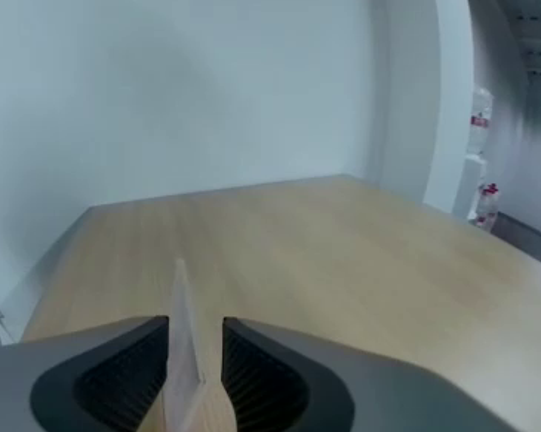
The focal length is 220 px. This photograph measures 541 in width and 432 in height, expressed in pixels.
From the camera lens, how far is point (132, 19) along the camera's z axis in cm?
41.2

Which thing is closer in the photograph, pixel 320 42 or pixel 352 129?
pixel 320 42

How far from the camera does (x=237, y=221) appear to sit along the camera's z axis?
0.534 metres

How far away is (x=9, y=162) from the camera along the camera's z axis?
0.342 metres

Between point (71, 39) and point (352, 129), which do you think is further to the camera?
point (352, 129)

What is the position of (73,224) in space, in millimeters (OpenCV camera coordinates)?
(-600, 30, 513)

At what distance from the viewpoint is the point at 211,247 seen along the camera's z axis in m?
0.419

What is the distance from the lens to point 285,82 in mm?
726

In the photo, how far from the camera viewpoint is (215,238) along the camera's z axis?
0.451m

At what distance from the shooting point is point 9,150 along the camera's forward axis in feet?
1.093

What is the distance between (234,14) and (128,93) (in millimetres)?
422

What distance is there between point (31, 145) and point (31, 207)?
0.655 ft

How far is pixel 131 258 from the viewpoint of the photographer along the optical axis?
0.353 meters

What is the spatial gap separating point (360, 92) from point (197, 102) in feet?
2.345

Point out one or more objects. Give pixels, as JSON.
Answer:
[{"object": "white card", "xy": [183, 345]}]

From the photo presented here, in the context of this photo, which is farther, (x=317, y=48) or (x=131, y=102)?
(x=317, y=48)

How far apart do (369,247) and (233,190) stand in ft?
1.453

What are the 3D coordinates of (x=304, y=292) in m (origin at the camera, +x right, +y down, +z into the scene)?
(0.054, 0.113, 0.342)
